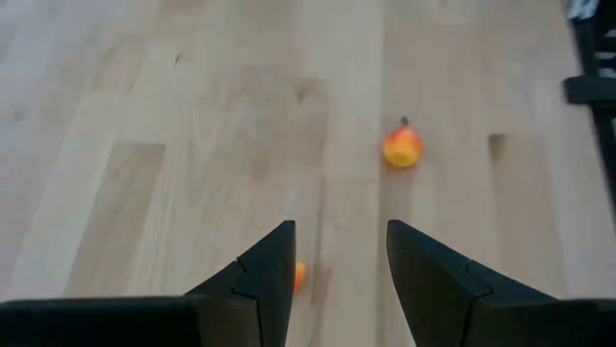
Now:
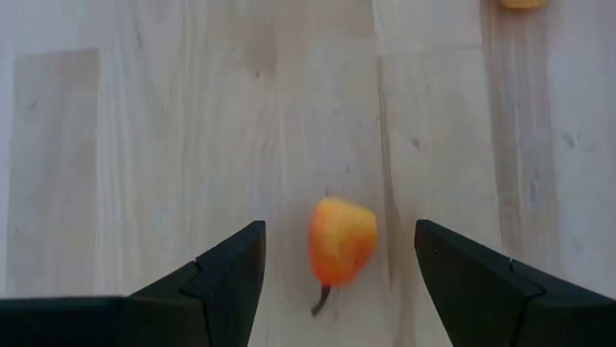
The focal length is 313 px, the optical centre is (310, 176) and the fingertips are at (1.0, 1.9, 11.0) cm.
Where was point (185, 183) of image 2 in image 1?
[199, 238]
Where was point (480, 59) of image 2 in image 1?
[376, 187]
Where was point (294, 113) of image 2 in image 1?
[270, 204]
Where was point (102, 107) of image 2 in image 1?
[159, 181]
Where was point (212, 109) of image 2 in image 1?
[224, 196]
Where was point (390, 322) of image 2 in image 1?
[306, 332]
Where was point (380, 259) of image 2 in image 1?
[306, 292]
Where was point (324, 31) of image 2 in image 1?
[294, 161]
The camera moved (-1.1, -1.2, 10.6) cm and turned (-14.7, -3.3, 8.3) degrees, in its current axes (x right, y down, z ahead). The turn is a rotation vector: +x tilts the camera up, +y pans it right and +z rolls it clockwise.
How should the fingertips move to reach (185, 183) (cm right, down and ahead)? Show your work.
Match in image 1: (199, 238)
Lens distortion: small
With the camera's turn undone = (199, 238) rotated by (14.7, 3.3, -8.3) degrees = (225, 170)
Disparity in x = 225 - 185 = 40 px
Pixels from centre = 225 - 310 = -85 px
Depth = (focal length * move right - pixels from centre * move ahead) / disparity = (313 * (-1.1) - (-85) * 10.6) / 40 = (-344.3 - (-901)) / 40 = 556.7 / 40 = 13.9 cm
Right of the camera = (x - centre x) * depth / focal length = (185 - 310) * 13.9 / 313 = -5.6 cm
Down from the camera = (y - centre y) * depth / focal length = (183 - 176) * 13.9 / 313 = 0.3 cm
Offset = (right, down, depth) - fingertips = (-5.6, 0.3, 13.9) - (1.0, 1.9, 11.0) = (-6.6, -1.6, 2.9) cm
Would the fingertips close on that exact spot? no
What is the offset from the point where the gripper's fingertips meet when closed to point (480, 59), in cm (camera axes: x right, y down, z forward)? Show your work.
Match in image 1: (376, 187)
Lens distortion: small
With the camera's turn undone = (376, 187) rotated by (14.7, 3.3, -8.3) degrees = (392, 94)
Disparity in x = 392 - 480 = -88 px
Pixels from centre = 392 - 310 = 82 px
Depth = (focal length * move right - pixels from centre * move ahead) / disparity = (313 * (-1.1) - 82 * 10.6) / (-88) = (-344.3 - 869.2) / (-88) = -1213.5 / (-88) = 13.8 cm
Right of the camera = (x - centre x) * depth / focal length = (480 - 310) * 13.8 / 313 = 7.5 cm
Down from the camera = (y - centre y) * depth / focal length = (59 - 176) * 13.8 / 313 = -5.2 cm
Offset = (right, down, depth) - fingertips = (7.5, -5.2, 13.8) - (1.0, 1.9, 11.0) = (6.5, -7.1, 2.8) cm
Would the fingertips close on that exact spot? no
